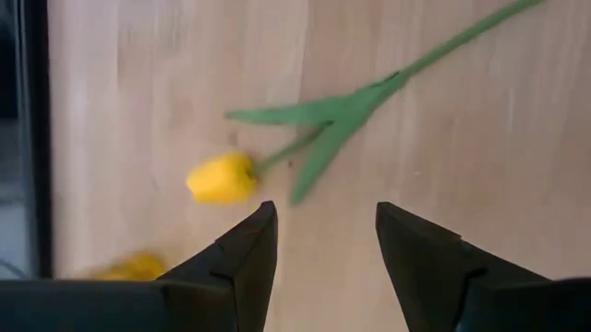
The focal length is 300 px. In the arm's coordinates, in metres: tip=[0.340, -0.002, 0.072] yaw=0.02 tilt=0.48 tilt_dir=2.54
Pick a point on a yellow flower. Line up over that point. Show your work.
Yellow flower: pixel (222, 177)
Spot straight below the gripper: (367, 190)
Offset right in the image ≈ -0.098 m
Offset up in the image ≈ 0.007 m
Image right, in the arm's axes = (cos(yaw), sin(yaw)) = (cos(0.02), sin(0.02)) = (1.000, 0.020)
Image up, in the arm's axes = (-sin(yaw), cos(yaw)) = (-0.020, 1.000)
Move = offset right × image right + offset up × image up = -0.098 × (1.000, 0.020) + 0.007 × (-0.020, 1.000) = (-0.098, 0.005) m
Goal = tip + move = (0.340, -0.002) + (-0.098, 0.005) = (0.242, 0.003) m
Length of the move = √((-0.098)² + 0.005²) = 0.098 m
Already lined up (within 0.02 m)? 0.098 ≥ 0.02, so no
